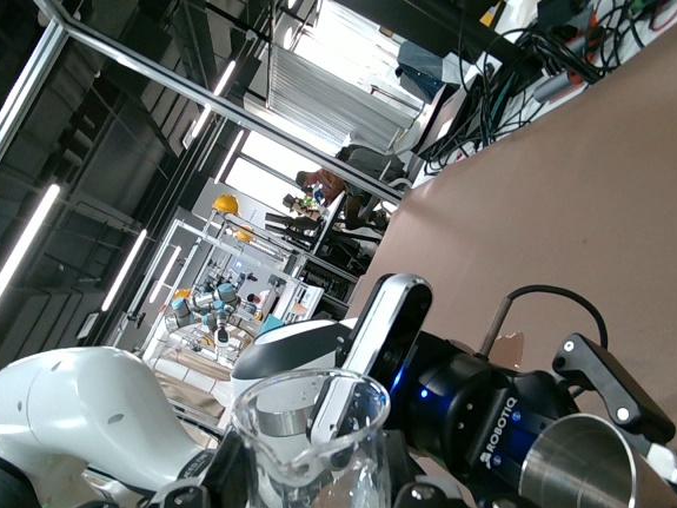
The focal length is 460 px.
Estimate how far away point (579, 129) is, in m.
0.628
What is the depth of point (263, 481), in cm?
14.1
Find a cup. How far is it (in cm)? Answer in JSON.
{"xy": [318, 489], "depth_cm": 14.0}
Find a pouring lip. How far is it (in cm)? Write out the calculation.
Position in the image: (240, 423)
Edge pixels: (240, 437), (382, 386)
Span in the image = √((382 − 240)² + (437 − 386)²) = 151 px
Physical span ≈ 5.1 cm
Distance = focal length × physical span ÷ span in the image = 460 × 5.1 ÷ 151 = 15.5 cm
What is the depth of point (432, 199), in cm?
116.5
